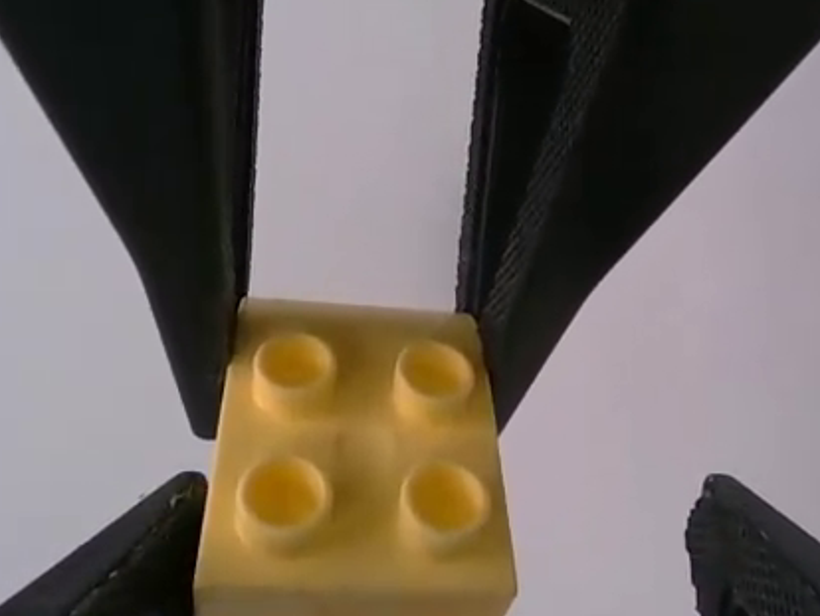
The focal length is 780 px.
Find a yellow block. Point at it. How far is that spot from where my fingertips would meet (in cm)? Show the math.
Where the fingertips would meet: pixel (450, 516), depth ≈ 9.5 cm
Yellow block: pixel (361, 444), depth ≈ 8.3 cm
Forward = object depth - fingertip depth = 8.3 - 9.5 = -1.2 cm
Right of the fingertips ≈ -1.0 cm
Down from the fingertips ≈ -1.2 cm
Straight-line distance = √(forward² + right² + down²) = √((-1.2)² + (-1.0)² + (-1.2)²) = 2.0 cm
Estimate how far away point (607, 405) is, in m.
0.329
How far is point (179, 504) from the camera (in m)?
0.082
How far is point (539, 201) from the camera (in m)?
0.079
